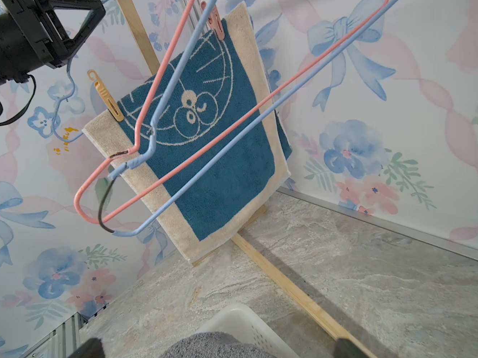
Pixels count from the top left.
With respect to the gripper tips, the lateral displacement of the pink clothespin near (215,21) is 1.3 cm to the left.
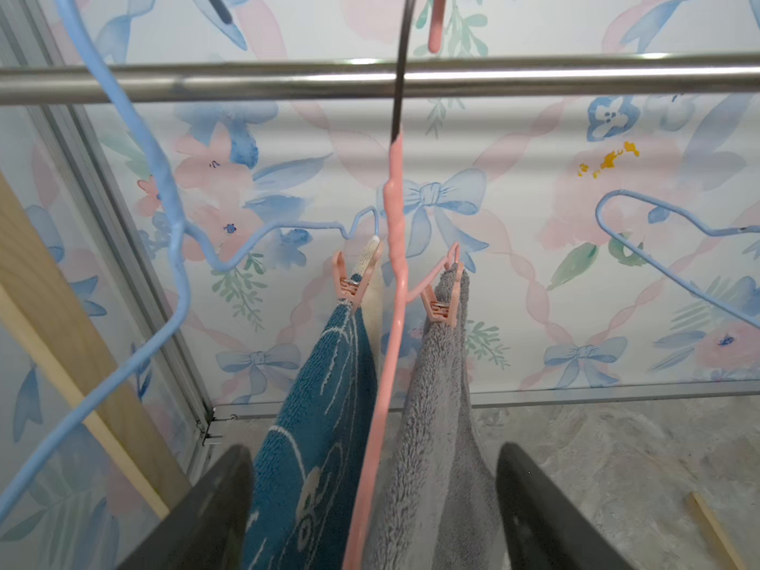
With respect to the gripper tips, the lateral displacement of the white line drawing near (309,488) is 4.0 cm to the left.
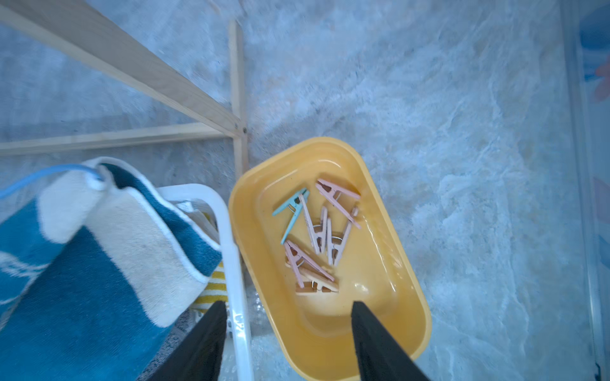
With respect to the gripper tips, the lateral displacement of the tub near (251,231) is 5.4 cm to the left.
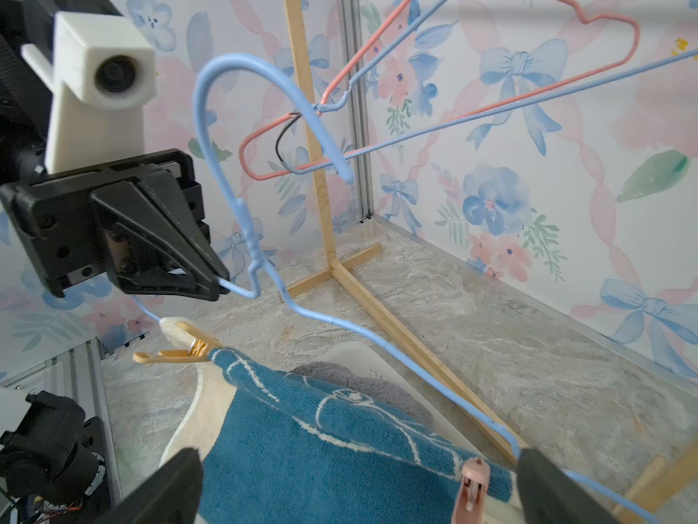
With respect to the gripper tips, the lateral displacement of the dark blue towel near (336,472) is 2.5 cm to the left.
